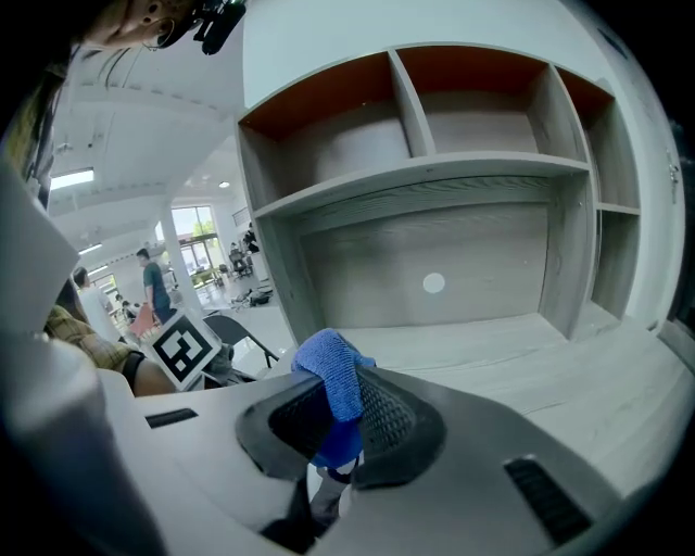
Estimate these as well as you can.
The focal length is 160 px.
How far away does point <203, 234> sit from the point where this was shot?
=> 373.8 centimeters
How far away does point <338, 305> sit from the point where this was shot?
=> 44.2 centimeters
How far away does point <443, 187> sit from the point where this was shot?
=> 26.1 centimeters
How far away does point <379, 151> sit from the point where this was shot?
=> 28.8 centimeters
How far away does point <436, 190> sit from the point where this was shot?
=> 26.8 centimeters
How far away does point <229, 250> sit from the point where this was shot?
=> 427.1 centimeters
